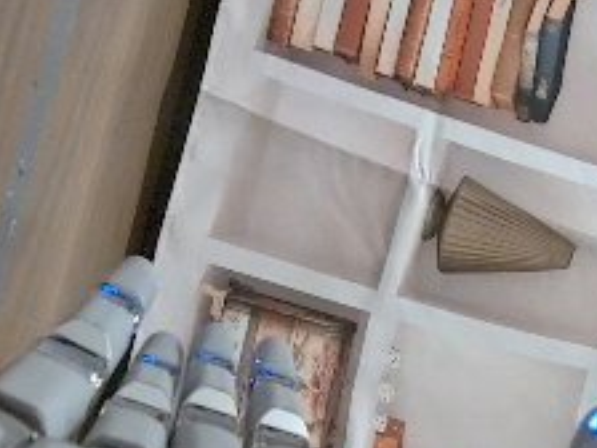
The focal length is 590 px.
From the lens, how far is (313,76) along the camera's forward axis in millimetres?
503

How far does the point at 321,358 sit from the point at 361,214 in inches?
4.46

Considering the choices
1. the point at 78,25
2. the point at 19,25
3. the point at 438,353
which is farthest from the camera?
the point at 438,353

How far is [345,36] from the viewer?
516 millimetres

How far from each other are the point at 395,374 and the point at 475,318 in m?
0.083

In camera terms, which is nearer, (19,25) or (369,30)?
(19,25)

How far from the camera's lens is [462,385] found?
0.478m

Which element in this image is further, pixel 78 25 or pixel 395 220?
pixel 395 220

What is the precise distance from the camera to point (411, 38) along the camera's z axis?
0.522 meters

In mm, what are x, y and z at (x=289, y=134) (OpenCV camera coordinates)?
(-6, -62, 487)

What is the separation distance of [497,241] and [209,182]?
242mm

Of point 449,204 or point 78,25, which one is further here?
point 449,204

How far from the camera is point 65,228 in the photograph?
325 millimetres

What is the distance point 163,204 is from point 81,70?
0.570ft

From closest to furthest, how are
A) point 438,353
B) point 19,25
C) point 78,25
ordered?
point 19,25, point 78,25, point 438,353

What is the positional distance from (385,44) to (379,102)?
0.046 metres

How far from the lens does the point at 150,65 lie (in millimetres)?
431

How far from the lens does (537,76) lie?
530 mm

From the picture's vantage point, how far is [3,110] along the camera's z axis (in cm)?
23.6

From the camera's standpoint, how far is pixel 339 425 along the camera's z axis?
45.4cm

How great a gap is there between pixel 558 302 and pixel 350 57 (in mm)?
260

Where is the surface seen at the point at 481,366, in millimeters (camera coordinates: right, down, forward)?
(156, 113, 483)

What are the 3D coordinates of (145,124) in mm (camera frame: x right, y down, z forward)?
(-106, -61, 440)
